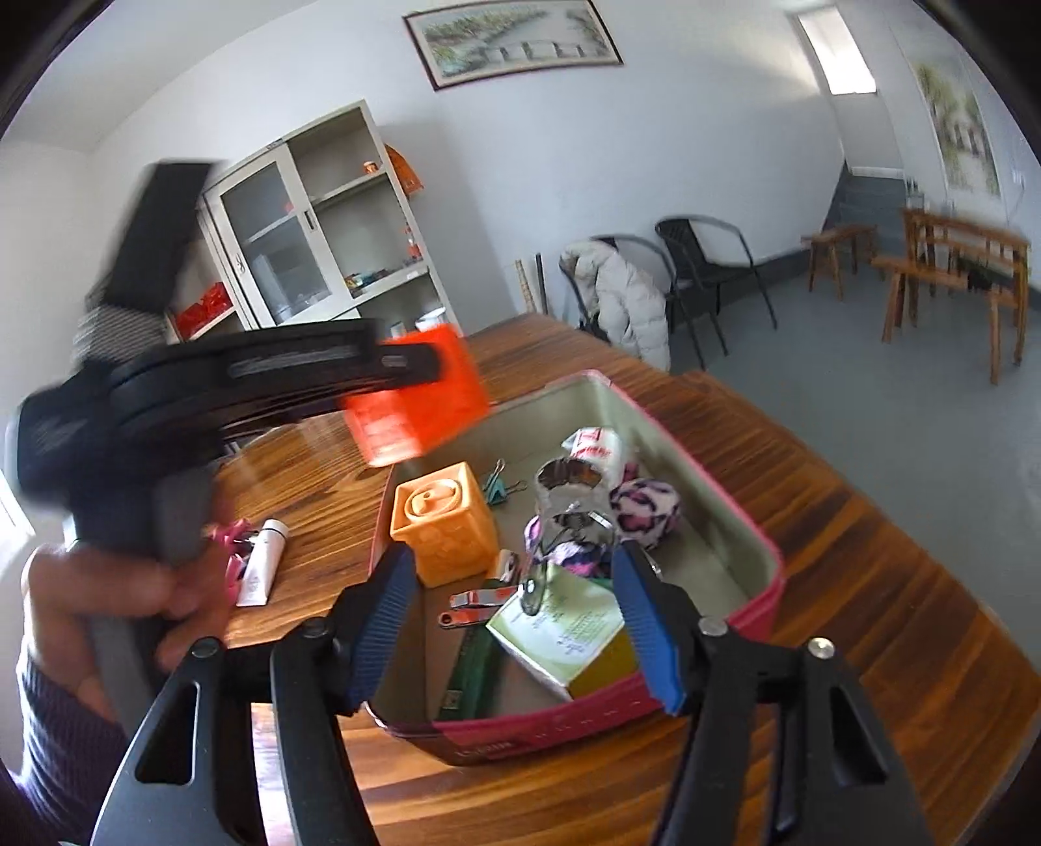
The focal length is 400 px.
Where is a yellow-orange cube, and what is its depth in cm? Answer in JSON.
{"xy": [446, 520], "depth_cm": 23.1}
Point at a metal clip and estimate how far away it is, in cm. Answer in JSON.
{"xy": [569, 501], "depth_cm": 19.1}
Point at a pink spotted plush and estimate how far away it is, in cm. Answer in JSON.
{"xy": [644, 504], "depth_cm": 20.0}
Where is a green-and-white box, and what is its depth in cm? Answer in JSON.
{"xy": [563, 628], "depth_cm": 14.7}
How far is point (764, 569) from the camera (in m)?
0.136
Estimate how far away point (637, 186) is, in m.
1.923
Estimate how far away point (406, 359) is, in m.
0.160
